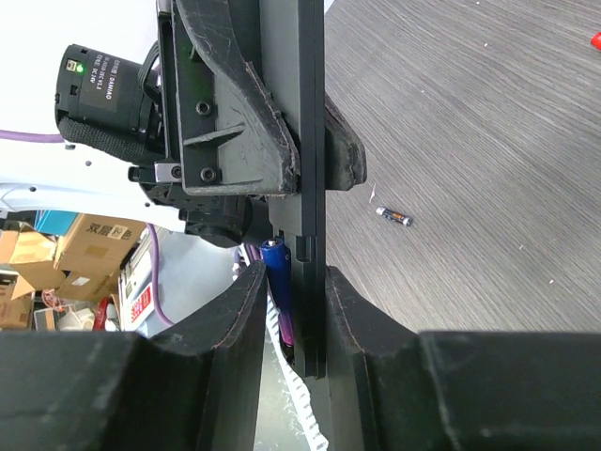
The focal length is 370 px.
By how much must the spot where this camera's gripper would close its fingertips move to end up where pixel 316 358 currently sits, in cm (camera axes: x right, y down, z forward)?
(0.8, 3.0, -1.8)

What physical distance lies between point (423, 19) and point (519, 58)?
141 millimetres

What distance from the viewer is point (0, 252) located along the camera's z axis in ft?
8.851

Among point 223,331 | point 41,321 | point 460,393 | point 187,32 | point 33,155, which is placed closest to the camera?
point 460,393

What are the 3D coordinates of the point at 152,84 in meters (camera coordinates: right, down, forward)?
(-0.095, -0.089, 0.231)

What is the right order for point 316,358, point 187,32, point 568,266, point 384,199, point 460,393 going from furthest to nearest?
1. point 384,199
2. point 568,266
3. point 187,32
4. point 316,358
5. point 460,393

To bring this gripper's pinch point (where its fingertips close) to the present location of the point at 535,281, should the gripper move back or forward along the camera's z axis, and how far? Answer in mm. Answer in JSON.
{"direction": "forward", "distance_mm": 138}

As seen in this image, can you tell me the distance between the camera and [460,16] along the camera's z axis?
39.2 cm

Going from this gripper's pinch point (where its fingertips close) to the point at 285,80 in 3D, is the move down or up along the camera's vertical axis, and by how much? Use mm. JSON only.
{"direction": "up", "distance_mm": 64}

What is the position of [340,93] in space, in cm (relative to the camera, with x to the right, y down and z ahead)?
(5.3, -18.1, 50.4)

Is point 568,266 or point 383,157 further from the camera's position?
point 383,157

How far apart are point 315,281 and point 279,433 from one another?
0.394m

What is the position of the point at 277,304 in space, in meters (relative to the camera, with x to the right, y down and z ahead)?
(-0.009, 0.030, 0.139)

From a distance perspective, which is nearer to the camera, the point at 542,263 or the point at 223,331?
the point at 223,331

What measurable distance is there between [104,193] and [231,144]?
273 millimetres

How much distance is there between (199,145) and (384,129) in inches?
12.44

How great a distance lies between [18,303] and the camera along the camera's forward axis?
3.136 meters

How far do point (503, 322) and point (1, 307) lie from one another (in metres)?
3.925

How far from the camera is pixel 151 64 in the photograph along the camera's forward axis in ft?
0.755

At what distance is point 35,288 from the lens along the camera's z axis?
307.3 centimetres

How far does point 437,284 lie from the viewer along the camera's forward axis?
0.346 meters

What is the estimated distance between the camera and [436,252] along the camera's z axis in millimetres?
354

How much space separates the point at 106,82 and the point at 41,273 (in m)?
3.265

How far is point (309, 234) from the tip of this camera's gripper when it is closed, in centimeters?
3.6

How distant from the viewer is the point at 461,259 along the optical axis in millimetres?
334

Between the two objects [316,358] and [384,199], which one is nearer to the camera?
[316,358]

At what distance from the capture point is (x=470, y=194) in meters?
0.341
